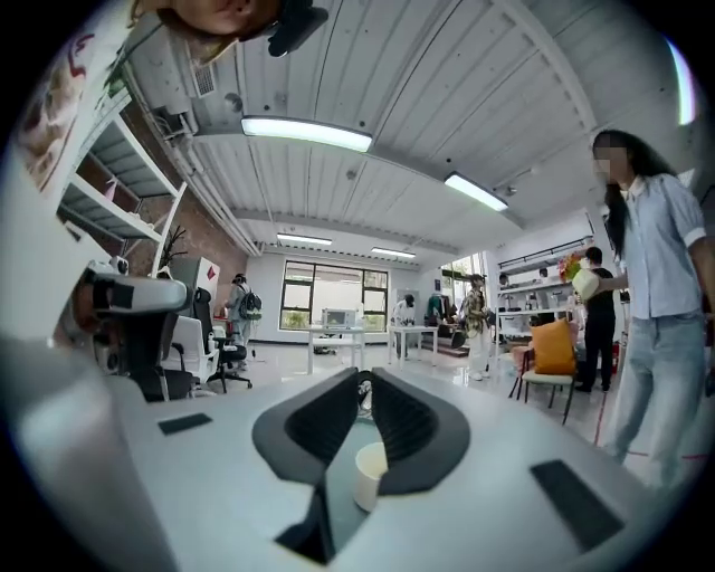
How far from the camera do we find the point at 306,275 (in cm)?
501.9

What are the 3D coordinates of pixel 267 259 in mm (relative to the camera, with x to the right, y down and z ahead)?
(-2826, -738, 4605)

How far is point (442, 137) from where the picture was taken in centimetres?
146.8

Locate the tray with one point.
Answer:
(333,492)

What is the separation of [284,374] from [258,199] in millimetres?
3146

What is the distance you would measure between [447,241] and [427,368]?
319.3 cm

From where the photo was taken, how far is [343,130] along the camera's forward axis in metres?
1.200

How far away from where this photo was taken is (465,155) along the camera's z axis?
1640mm

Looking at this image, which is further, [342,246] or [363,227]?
[342,246]

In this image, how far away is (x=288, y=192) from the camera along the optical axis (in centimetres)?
257.1

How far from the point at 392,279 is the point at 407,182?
3.667 metres

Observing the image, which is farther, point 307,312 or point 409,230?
point 307,312

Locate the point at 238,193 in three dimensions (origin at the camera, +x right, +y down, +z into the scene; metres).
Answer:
(-2.262, -1.659, 2.446)

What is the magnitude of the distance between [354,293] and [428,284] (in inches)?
109.23

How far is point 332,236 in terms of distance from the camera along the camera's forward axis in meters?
4.130

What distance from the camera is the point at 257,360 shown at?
9.235 ft

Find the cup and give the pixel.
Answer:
[371,475]

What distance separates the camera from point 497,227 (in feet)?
10.084

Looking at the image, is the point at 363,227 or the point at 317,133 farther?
the point at 363,227
